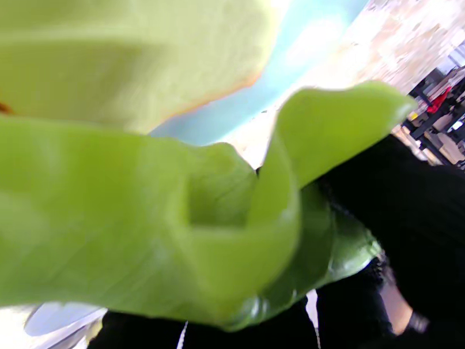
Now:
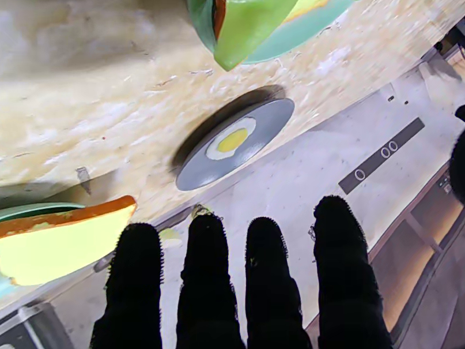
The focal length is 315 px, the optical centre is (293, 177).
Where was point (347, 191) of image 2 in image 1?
hidden
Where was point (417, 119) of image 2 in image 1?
hidden
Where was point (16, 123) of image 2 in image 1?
out of view
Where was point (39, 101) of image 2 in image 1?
out of view
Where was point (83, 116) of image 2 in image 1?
out of view
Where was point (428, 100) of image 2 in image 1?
hidden
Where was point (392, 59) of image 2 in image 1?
hidden
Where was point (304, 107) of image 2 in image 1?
hidden
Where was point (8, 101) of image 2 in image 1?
out of view
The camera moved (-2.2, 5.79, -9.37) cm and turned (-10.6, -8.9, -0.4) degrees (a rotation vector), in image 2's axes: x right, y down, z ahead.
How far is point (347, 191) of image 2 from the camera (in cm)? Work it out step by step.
In image 1: hidden, so can't triangulate
Depth by eye: about 77.4 cm
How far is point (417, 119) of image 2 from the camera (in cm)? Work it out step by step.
In image 1: hidden, so can't triangulate
Depth by eye: about 97.5 cm
